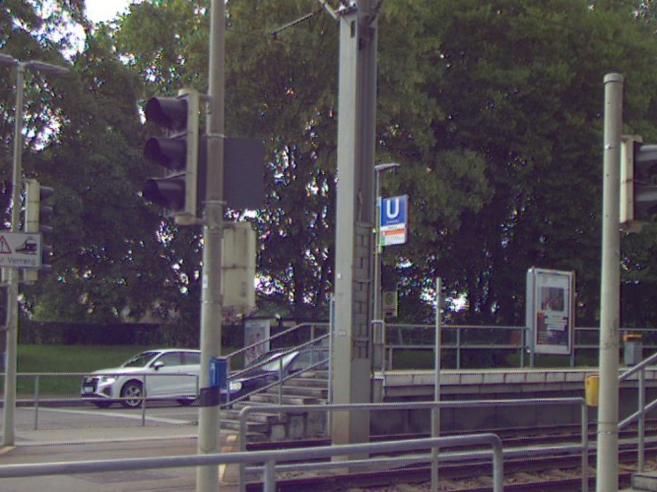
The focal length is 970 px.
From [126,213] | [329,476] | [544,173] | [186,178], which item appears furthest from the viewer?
[544,173]

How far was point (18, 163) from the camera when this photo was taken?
113 feet

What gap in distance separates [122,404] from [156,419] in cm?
450

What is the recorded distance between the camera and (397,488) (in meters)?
9.22

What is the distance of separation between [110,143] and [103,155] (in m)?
0.69

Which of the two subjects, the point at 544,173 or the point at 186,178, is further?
the point at 544,173

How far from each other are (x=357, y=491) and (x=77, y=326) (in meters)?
56.3

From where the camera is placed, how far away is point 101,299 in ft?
211

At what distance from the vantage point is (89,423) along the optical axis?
15.3 meters

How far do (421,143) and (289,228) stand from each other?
5.84 m

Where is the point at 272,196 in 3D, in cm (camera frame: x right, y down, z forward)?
(-200, -161, 3334)

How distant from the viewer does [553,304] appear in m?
23.5

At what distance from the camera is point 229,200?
700cm

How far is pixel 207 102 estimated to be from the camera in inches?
268

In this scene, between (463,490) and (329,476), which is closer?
(463,490)

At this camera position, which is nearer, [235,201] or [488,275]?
[235,201]

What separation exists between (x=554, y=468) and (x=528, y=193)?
1072 inches

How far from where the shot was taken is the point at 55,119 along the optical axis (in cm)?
3610

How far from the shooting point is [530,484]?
33.9 ft

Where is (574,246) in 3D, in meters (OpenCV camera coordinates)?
(9.29, 0.09, 38.82)

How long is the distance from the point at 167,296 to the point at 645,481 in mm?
32781

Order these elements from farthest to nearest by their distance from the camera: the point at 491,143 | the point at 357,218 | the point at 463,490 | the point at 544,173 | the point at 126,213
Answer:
1. the point at 491,143
2. the point at 544,173
3. the point at 126,213
4. the point at 357,218
5. the point at 463,490

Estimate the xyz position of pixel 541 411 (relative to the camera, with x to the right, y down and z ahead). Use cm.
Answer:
(439, 336, 2076)
